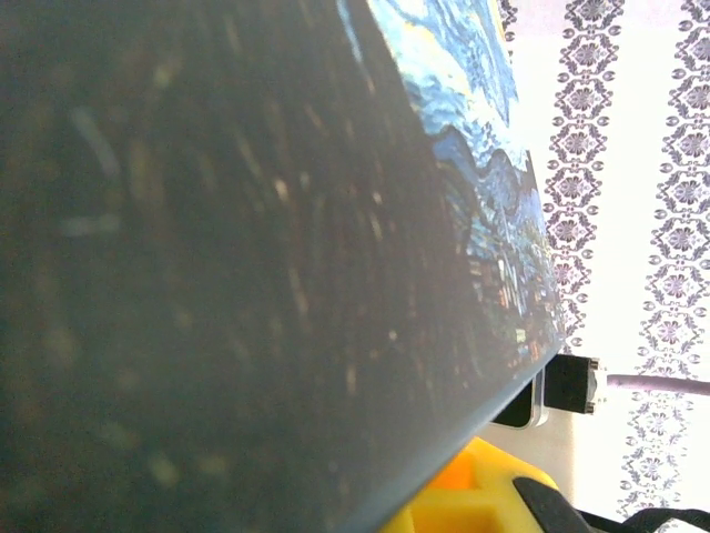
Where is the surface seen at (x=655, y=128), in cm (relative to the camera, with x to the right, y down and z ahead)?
(39.9, -18.4, 56.0)

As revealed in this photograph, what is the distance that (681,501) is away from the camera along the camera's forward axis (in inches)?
21.61

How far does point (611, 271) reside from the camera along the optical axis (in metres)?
0.576

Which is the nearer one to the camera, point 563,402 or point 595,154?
point 563,402

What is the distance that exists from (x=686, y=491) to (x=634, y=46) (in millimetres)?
578

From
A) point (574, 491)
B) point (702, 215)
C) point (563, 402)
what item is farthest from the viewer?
point (574, 491)

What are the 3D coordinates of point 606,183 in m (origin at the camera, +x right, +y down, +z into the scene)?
(0.346, -0.115, 0.578)

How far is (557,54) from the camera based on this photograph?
0.598 metres

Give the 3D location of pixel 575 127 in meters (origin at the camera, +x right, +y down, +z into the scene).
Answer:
(0.311, -0.195, 0.591)

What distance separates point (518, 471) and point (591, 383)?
133 millimetres

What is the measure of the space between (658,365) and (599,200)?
227 millimetres

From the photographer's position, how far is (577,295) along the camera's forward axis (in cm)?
58.9

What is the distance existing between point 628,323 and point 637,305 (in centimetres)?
2.6

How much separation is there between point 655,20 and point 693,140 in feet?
0.541

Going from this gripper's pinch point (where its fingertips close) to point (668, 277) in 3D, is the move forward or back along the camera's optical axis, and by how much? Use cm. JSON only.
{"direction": "forward", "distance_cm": 46.1}

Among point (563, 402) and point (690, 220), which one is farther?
point (690, 220)

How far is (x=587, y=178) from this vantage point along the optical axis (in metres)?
0.586

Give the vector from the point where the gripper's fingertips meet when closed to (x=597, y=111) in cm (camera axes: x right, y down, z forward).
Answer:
(33.6, -24.8, 48.8)

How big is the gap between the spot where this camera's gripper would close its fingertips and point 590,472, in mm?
633

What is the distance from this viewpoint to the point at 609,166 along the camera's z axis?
0.577 meters

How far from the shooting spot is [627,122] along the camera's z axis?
57.1 cm

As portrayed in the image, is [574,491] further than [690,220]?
Yes

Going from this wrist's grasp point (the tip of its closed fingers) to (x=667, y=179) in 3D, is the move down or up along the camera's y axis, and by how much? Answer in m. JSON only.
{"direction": "up", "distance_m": 0.151}

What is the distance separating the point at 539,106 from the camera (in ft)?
1.985

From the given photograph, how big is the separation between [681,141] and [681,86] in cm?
7.1

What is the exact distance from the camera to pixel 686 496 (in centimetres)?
54.8

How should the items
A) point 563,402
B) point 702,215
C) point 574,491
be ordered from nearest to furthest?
point 563,402 → point 702,215 → point 574,491
